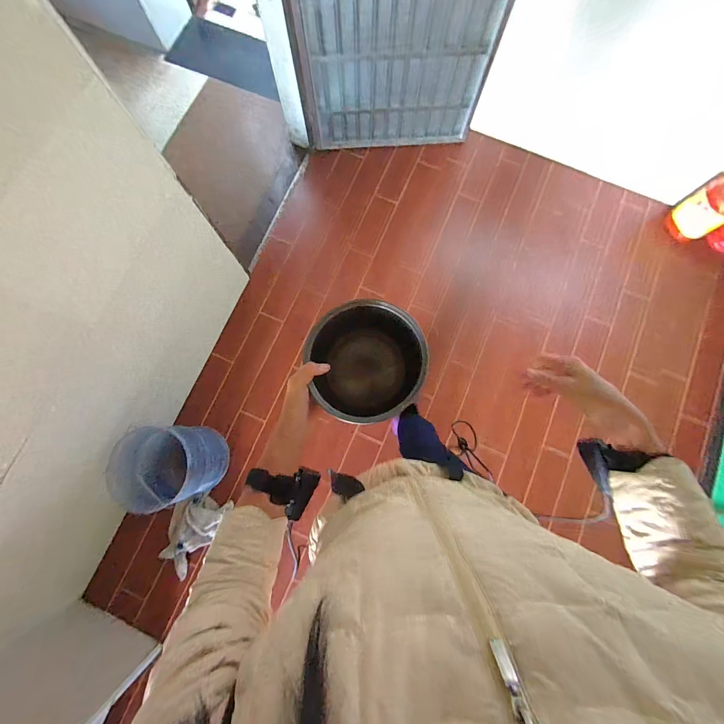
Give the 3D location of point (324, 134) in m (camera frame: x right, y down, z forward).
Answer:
(-0.186, -1.121, 1.639)

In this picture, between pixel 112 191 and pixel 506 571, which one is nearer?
pixel 506 571

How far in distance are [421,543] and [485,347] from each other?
4.798ft

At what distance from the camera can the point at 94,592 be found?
1344 millimetres

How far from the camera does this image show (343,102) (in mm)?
1502

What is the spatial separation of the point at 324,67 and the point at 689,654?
1.807m

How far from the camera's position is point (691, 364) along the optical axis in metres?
1.634

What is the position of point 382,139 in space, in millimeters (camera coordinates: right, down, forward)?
(103, -1134, 1693)

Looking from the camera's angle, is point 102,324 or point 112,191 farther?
point 102,324

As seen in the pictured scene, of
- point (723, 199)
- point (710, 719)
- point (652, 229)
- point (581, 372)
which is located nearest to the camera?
point (710, 719)

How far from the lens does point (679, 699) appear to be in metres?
0.143

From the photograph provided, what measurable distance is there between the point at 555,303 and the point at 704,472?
1.022m

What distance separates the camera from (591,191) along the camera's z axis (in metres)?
1.736

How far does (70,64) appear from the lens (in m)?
0.623

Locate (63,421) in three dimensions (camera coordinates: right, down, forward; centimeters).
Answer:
(-85.6, 17.0, 95.2)

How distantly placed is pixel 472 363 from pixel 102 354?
1415 millimetres

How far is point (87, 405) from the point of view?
1006 millimetres

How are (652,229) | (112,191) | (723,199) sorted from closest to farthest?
(112,191), (723,199), (652,229)

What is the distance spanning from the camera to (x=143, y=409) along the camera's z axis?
1.226m

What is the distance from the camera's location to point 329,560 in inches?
9.97

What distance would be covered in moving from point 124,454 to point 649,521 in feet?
4.733

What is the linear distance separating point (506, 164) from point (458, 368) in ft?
3.721

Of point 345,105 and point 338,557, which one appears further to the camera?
point 345,105
